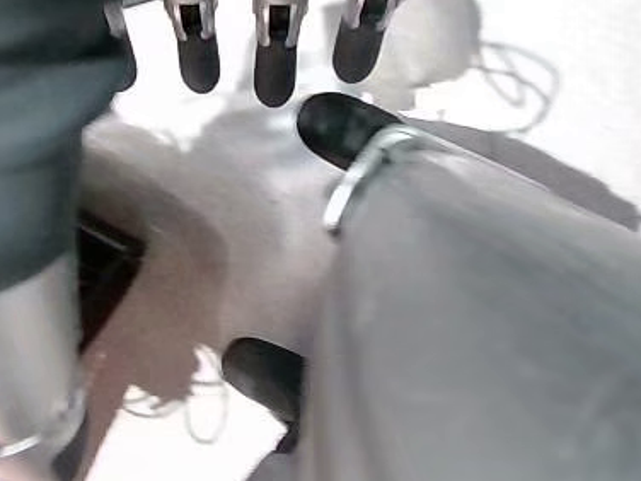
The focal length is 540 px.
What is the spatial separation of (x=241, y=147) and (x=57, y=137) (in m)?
0.53

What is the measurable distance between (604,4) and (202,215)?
470 mm

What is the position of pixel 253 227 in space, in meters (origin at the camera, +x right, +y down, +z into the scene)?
(-0.077, -0.015, 0.613)

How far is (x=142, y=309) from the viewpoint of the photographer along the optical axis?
63.9cm

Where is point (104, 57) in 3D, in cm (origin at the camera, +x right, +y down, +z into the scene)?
(-2.9, -2.5, 6.7)

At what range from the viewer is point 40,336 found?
0.11 m

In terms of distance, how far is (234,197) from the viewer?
605 millimetres

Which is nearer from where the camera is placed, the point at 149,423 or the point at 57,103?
the point at 57,103

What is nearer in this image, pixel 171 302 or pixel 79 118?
pixel 79 118

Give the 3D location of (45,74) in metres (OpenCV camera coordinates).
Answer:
(-0.034, -0.021, 0.061)

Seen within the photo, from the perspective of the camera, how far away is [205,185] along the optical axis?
602 millimetres

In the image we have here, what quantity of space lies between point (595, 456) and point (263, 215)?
1.576 feet

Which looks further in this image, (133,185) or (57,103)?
(133,185)

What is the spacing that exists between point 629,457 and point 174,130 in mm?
524

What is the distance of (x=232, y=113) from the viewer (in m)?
0.58

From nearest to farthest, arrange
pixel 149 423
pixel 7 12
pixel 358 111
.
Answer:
1. pixel 7 12
2. pixel 358 111
3. pixel 149 423

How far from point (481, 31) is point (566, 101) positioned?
11.7cm

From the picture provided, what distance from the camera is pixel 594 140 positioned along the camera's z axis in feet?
2.12

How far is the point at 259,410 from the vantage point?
0.67m

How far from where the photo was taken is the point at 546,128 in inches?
25.31

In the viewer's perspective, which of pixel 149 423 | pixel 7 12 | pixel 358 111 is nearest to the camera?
pixel 7 12

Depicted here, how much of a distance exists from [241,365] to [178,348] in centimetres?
11.4

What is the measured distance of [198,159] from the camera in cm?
59.4
